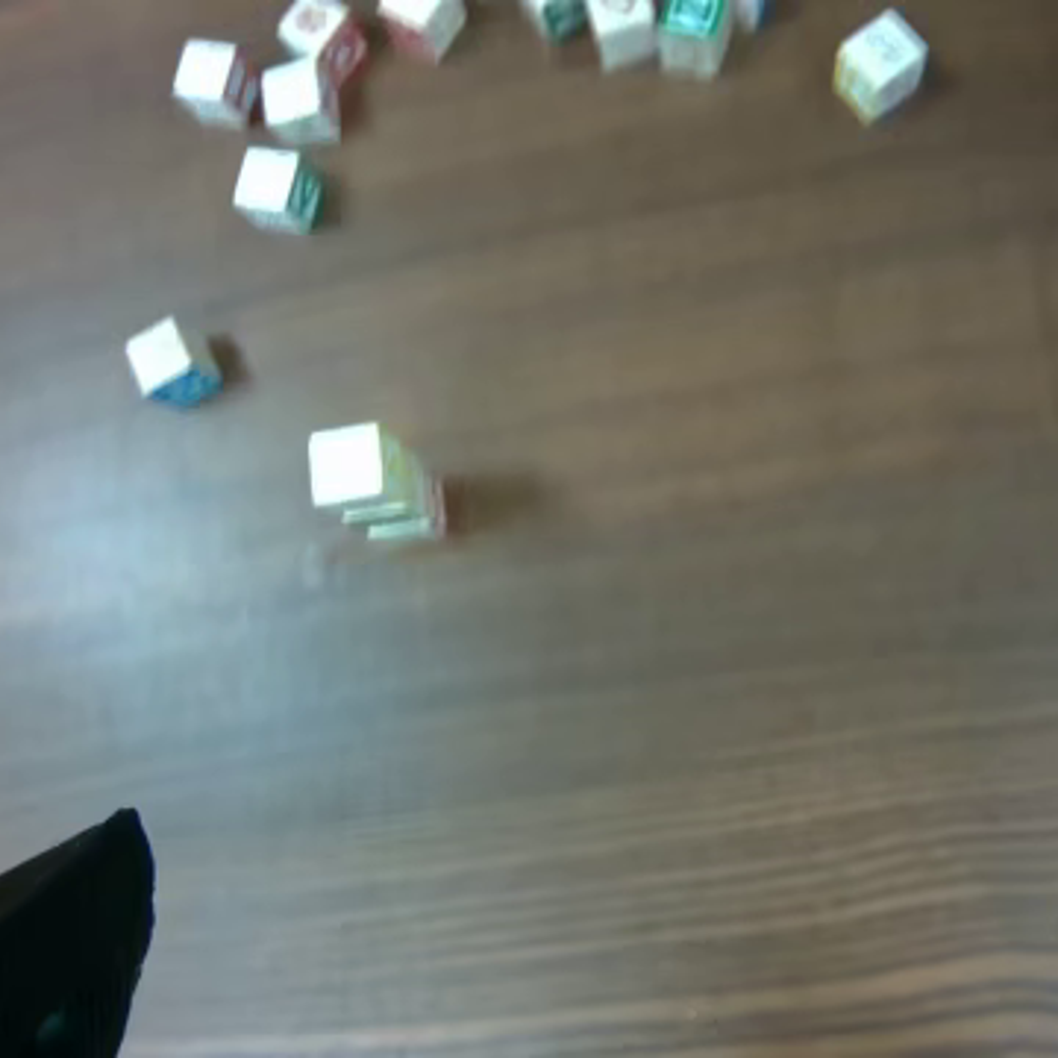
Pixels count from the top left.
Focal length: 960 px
Q: Looking from the bottom of the picture upward, is the whitish wooden cube near 168,357 seen earlier than the outline-printed cube near 677,42?
A: Yes.
Q: Someone faces the lens and wants the outline-printed cube near 677,42. Starting from the whitish wooden cube near 168,357, which way should they reach, their left or right?
A: Left.
Q: If every pixel's x is replaced by the image width minus x, which side of the outline-printed cube near 677,42 does the whitish wooden cube near 168,357 land on, left or right?
A: Right.
